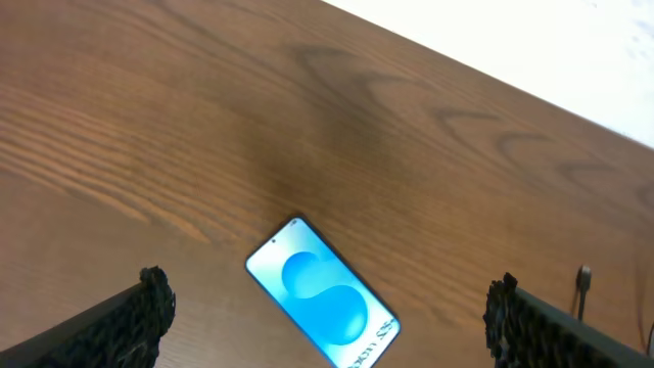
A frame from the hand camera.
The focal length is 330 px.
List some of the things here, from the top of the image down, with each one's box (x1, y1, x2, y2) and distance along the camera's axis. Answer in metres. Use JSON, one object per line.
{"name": "light blue smartphone", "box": [246, 217, 401, 368], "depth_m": 0.324}
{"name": "thin black cable", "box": [576, 266, 592, 321], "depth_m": 0.415}

